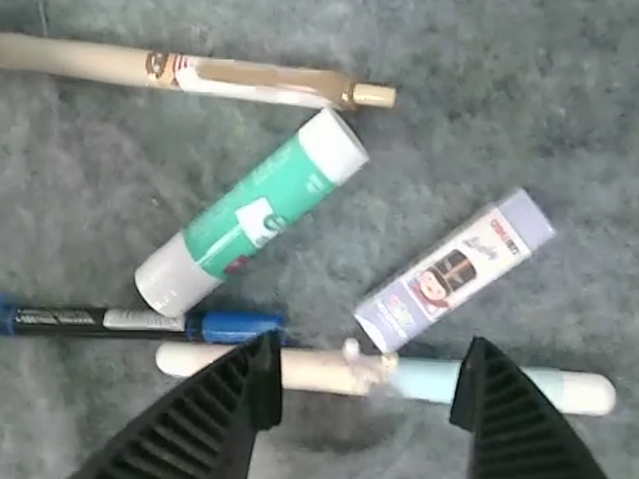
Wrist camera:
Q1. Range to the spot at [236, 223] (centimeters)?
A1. 18.2 cm.

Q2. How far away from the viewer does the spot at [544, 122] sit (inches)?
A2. Looks like 6.9 in.

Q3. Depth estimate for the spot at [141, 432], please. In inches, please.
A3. The camera is 3.8 in from the spot at [141, 432].

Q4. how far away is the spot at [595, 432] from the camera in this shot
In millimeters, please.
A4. Somewhere near 179 mm.

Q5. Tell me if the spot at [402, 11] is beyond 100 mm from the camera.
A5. yes

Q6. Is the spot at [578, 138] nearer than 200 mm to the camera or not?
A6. yes

